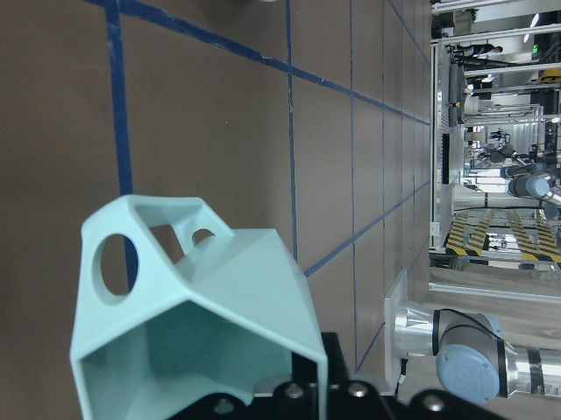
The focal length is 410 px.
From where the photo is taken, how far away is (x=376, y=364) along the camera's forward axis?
889mm

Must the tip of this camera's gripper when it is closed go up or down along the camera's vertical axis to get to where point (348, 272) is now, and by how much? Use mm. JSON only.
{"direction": "down", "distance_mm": 43}

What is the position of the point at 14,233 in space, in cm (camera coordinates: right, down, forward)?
(-12.2, 1.0, 18.4)

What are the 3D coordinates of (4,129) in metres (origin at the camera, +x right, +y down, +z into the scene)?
(-0.123, -0.036, 0.179)

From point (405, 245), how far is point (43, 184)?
110.7 cm

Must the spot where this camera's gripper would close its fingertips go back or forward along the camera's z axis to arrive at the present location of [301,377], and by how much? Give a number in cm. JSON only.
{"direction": "back", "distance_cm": 3.7}

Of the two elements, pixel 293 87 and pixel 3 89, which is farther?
pixel 293 87

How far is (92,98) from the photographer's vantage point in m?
0.219

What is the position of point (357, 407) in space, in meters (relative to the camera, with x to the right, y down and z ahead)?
(0.019, 0.051, 0.106)

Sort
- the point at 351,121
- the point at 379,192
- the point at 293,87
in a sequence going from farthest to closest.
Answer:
the point at 379,192 > the point at 351,121 > the point at 293,87

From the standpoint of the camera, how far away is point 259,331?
0.122 metres

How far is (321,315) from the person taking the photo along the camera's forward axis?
0.557 meters

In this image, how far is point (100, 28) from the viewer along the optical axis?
0.222 m

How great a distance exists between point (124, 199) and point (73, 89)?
3.92 inches

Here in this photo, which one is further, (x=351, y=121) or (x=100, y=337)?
(x=351, y=121)

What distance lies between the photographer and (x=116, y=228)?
5.49 inches

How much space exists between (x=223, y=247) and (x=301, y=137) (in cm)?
33.3

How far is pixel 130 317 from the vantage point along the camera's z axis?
11.9 cm

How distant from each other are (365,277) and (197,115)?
559 millimetres

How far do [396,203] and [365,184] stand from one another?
32.7 cm

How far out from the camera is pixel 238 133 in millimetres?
355

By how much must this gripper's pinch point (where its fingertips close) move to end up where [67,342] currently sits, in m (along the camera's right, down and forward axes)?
(-0.124, 0.011, 0.050)

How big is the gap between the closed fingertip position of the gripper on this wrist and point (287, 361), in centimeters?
1.3

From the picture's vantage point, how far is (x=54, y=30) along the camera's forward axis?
19.8cm

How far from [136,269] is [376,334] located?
730 millimetres

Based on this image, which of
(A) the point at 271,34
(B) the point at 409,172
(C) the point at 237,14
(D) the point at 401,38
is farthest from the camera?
(B) the point at 409,172
